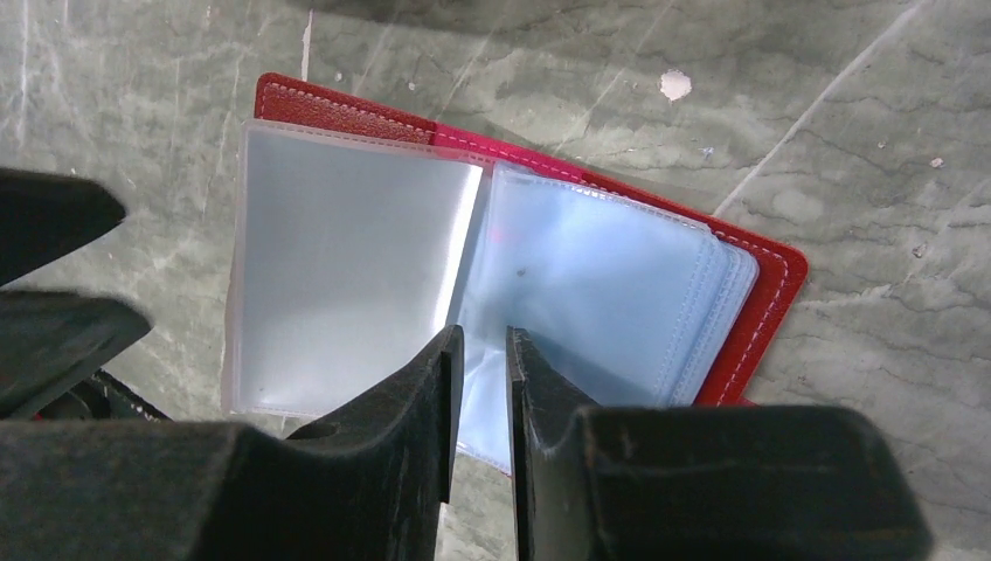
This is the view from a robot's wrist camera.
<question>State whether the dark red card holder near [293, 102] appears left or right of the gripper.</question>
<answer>Left, judging by the image.</answer>
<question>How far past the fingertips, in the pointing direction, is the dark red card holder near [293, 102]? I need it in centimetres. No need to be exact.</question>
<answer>7 centimetres ahead.</answer>
